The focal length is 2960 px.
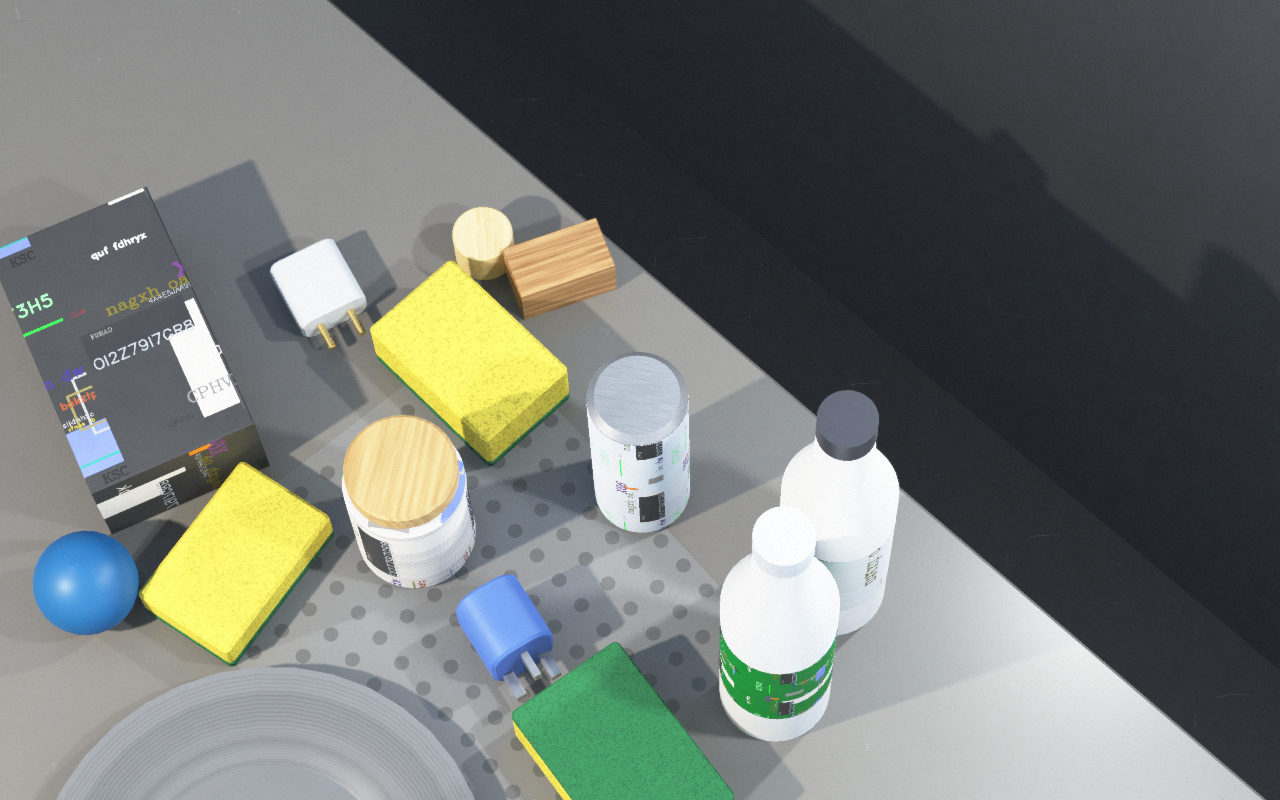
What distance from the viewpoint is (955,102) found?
79.33 inches

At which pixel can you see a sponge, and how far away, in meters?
(470,362), 1.647 meters

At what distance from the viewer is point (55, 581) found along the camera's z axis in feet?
5.202

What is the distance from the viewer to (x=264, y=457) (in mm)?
1654

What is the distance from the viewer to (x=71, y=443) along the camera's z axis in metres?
1.608

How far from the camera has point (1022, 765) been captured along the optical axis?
1588 millimetres

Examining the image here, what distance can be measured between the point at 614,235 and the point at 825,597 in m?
1.040

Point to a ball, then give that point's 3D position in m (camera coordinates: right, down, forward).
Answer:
(85, 582), at (-0.297, 0.098, 1.584)

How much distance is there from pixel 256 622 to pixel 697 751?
25.3 centimetres

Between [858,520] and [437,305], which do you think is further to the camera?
[437,305]

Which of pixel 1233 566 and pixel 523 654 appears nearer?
pixel 523 654

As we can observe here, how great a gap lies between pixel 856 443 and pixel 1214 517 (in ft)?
2.754

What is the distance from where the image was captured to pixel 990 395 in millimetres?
2340

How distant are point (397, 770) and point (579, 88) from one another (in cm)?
105.2

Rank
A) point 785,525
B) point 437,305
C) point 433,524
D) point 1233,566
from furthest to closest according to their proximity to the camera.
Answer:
point 1233,566 > point 437,305 > point 433,524 > point 785,525

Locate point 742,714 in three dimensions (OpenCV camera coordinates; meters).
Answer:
(0.054, 0.167, 1.572)

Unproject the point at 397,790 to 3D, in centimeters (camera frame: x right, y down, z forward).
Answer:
(-12.9, 20.8, 157.9)

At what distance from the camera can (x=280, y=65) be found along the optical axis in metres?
1.772

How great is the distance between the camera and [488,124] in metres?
2.512
